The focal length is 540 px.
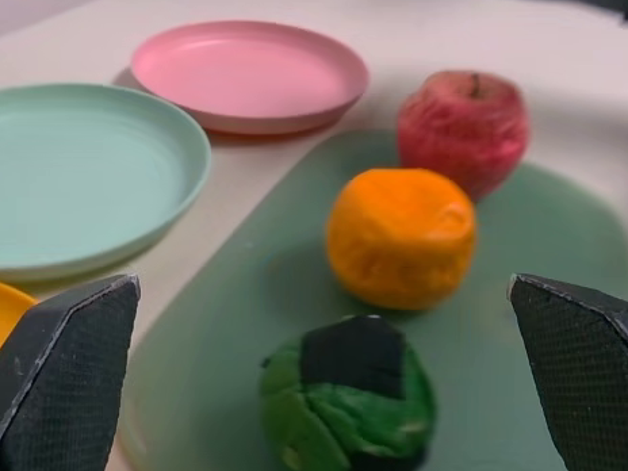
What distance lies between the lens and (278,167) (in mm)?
355

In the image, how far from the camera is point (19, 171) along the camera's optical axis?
316 millimetres

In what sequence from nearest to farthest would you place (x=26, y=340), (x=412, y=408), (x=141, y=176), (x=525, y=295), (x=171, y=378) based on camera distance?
1. (x=26, y=340)
2. (x=525, y=295)
3. (x=412, y=408)
4. (x=171, y=378)
5. (x=141, y=176)

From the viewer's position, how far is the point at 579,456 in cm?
8.1

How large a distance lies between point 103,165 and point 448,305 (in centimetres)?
22.4

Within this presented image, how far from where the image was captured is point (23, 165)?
12.65 inches

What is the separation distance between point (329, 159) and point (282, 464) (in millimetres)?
222

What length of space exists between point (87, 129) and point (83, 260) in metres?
0.149

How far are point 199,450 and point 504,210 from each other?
0.772ft

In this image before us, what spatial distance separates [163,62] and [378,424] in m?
0.381

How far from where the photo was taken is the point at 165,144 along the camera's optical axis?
35.1 cm

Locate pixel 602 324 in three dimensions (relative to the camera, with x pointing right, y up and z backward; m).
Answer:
(0.040, -0.012, -0.076)

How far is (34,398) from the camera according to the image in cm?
6.0

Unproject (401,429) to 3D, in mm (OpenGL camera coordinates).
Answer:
(26, -58, -160)

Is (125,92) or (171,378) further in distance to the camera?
(125,92)

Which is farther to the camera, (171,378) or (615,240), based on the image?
(615,240)

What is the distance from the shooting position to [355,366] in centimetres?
16.7

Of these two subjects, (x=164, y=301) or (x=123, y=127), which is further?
(x=123, y=127)

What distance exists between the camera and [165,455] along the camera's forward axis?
191mm

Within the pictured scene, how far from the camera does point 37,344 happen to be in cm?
6.5

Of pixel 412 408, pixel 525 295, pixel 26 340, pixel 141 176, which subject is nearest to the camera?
pixel 26 340

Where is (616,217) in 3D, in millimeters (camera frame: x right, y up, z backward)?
(191, 11, -350)

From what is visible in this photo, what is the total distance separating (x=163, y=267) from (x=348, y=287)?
97 millimetres
